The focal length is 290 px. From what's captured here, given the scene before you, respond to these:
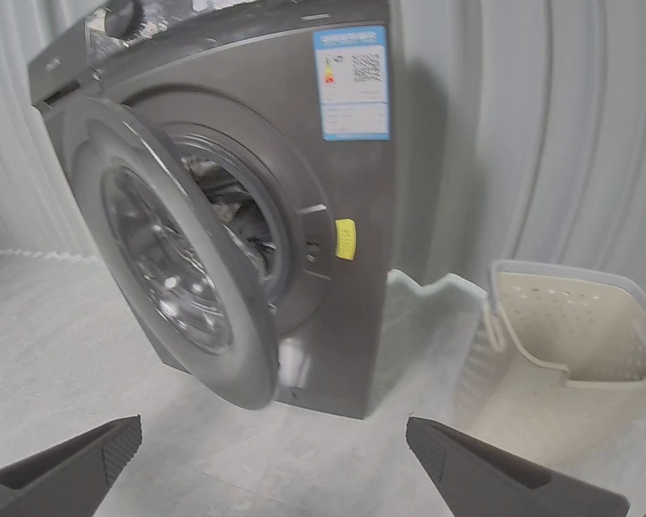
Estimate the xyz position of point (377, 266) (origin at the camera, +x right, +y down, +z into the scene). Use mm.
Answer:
(70, 10, 375)

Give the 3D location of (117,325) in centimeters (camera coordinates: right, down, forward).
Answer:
(-77.7, 25.2, 89.8)

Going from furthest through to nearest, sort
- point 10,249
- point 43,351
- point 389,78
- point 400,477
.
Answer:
point 10,249, point 43,351, point 400,477, point 389,78

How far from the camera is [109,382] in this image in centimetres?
68.3

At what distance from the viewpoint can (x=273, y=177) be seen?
348 mm

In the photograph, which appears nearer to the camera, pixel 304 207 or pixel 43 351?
pixel 304 207

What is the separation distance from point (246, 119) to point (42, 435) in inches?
39.71

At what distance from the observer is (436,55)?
64.0 cm

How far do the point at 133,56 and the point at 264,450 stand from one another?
0.763m

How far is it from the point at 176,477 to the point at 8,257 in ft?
8.589

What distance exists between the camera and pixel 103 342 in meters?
0.823

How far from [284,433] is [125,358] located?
593mm

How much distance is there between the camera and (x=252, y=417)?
62.8 centimetres

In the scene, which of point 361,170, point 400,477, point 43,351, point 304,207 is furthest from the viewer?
point 43,351

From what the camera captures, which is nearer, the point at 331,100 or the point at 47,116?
the point at 331,100

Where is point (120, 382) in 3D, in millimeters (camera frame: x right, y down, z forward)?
(-607, 381, 684)

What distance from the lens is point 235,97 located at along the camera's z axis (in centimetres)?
29.0

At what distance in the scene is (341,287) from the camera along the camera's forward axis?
1.338 ft

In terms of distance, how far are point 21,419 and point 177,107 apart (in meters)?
1.066

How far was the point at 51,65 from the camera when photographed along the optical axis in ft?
0.910

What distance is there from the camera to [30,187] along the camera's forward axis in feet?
3.627

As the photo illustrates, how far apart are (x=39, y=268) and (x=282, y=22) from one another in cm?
214.3

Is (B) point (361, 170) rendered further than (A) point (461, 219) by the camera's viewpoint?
No
